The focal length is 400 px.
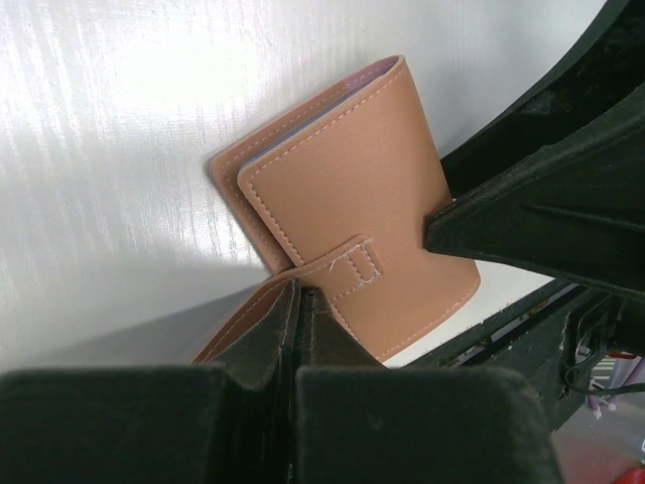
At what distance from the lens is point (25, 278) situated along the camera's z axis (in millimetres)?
102

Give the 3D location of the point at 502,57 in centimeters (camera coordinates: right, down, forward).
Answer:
(9.6, -10.2, 21.2)

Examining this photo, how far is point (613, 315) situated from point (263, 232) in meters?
0.391

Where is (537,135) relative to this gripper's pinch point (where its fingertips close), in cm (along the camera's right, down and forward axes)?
(9.6, -6.6, 1.6)

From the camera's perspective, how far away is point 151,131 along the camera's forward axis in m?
0.115

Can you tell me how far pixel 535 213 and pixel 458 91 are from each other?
0.093 m

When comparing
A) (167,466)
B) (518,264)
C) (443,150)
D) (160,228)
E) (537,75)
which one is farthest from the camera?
(537,75)

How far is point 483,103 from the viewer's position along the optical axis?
20.9cm

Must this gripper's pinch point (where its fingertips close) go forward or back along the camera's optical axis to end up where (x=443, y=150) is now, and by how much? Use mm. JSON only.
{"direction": "forward", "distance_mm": 47}

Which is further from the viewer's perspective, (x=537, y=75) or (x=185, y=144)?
(x=537, y=75)

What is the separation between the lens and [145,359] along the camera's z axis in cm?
12.5

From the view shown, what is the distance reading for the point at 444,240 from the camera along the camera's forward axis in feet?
0.476

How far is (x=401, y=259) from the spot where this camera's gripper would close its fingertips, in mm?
38

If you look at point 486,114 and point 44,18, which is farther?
point 486,114

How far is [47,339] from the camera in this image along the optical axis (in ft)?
0.354

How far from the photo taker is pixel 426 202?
149mm

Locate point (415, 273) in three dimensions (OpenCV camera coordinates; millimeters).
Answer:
(36, 11, 156)

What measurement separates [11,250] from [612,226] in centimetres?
17.3

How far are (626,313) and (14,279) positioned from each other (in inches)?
18.19

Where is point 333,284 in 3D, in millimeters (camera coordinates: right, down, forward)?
(3, 14, 146)

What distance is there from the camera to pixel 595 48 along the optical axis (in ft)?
0.475

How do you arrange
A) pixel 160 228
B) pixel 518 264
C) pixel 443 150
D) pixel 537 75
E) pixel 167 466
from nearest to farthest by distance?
pixel 167 466 → pixel 160 228 → pixel 518 264 → pixel 443 150 → pixel 537 75

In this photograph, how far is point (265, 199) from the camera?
5.03 inches

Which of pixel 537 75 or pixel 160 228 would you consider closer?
pixel 160 228

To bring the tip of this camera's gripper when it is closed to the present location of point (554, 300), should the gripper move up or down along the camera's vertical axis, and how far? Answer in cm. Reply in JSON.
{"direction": "down", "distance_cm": 2.6}

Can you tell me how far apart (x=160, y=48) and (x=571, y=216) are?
136mm

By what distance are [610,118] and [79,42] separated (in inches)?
5.78
